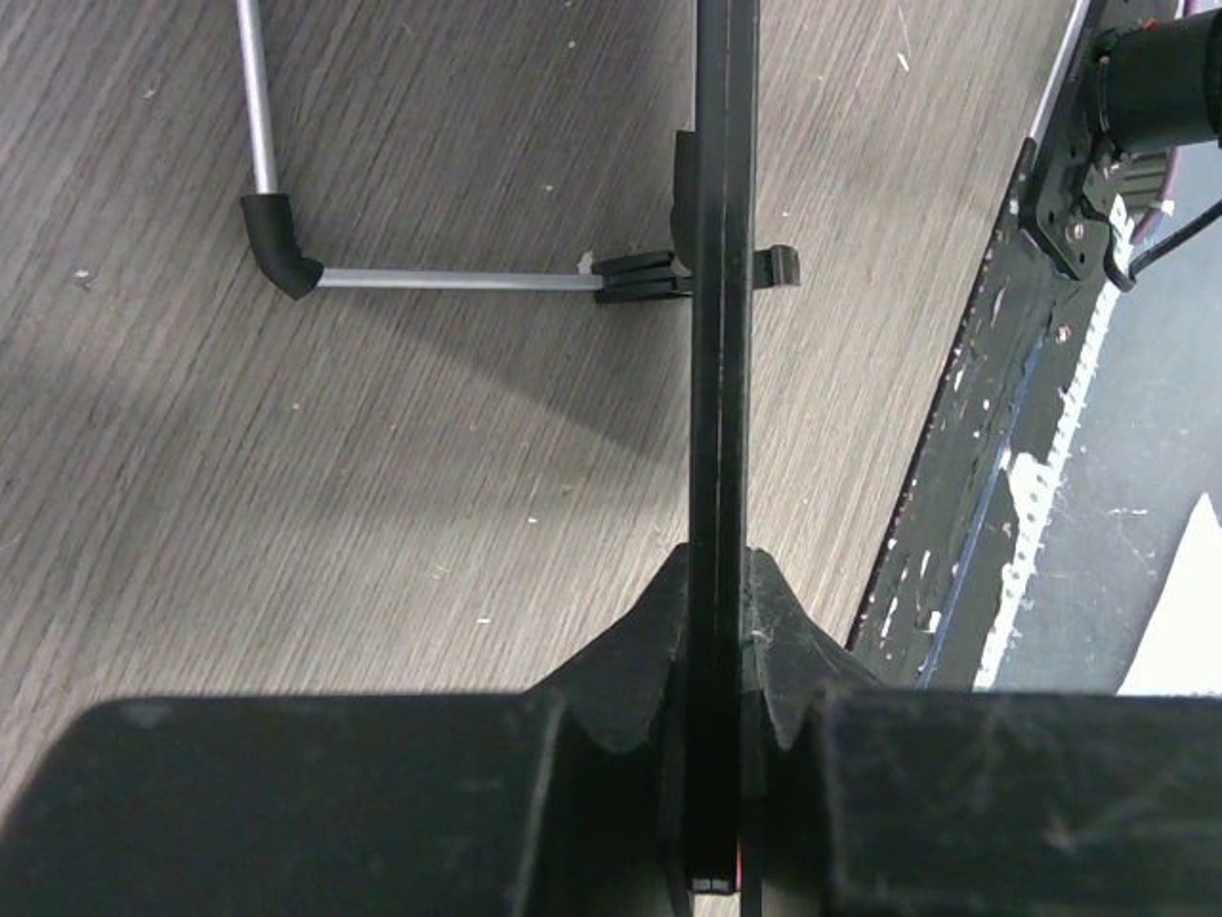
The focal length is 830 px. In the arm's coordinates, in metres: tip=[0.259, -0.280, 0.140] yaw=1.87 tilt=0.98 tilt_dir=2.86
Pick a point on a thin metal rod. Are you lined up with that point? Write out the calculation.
Thin metal rod: at (266, 172)
Going straight down, the gripper lands at: (451, 489)
Gap right in the picture: about -0.047 m
Gap up in the picture: about 0.084 m
Picture right, in the arm's axes = (cos(yaw), sin(yaw)) = (cos(1.87), sin(1.87)) = (-0.295, 0.956)
Picture up, in the arm's axes = (-sin(yaw), cos(yaw)) = (-0.956, -0.295)
Move = gap right * picture right + gap up * picture up = -0.047 * (-0.295, 0.956) + 0.084 * (-0.956, -0.295) = (-0.066, -0.070) m
Target = tip + move = (0.259, -0.280) + (-0.066, -0.070) = (0.193, -0.350) m
Length of the move = sqrt((-0.066)^2 + (-0.070)^2) = 0.096 m
Lined up (within 0.02 m)? 0.096 >= 0.02, so no
